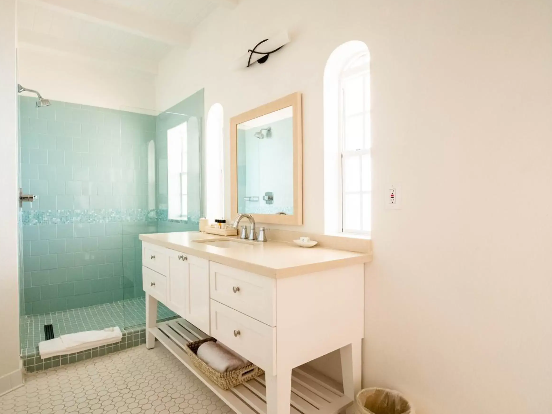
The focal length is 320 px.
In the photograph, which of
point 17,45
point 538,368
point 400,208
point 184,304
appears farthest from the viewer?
point 17,45

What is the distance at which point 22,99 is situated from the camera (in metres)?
3.05

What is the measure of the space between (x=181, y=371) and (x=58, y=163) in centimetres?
252

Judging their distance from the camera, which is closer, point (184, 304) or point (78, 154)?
point (184, 304)

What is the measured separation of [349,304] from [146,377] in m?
1.53

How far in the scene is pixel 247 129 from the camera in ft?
8.09

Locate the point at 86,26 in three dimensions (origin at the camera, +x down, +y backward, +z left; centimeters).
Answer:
(-174, -299, 183)

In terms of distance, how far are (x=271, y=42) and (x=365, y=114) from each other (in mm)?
799

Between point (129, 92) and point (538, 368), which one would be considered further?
point (129, 92)

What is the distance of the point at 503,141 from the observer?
1210 millimetres

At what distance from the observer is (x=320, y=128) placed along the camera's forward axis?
190cm

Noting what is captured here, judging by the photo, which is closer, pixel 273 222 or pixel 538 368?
pixel 538 368

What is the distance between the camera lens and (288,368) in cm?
133

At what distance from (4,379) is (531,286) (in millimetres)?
2829

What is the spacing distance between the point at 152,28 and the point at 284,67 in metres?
1.62

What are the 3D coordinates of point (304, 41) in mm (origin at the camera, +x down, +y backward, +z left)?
(-1012, -1958, -172)

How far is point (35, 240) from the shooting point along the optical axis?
3.16 m

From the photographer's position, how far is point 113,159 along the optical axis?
10.8 feet

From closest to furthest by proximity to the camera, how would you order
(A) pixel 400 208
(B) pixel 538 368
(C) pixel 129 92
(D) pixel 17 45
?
(B) pixel 538 368
(A) pixel 400 208
(D) pixel 17 45
(C) pixel 129 92

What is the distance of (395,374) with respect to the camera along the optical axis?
1.54m

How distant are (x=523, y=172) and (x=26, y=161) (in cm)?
392

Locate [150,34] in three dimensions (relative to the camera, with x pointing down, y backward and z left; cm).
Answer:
(-160, -290, 117)

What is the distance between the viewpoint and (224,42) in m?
2.69
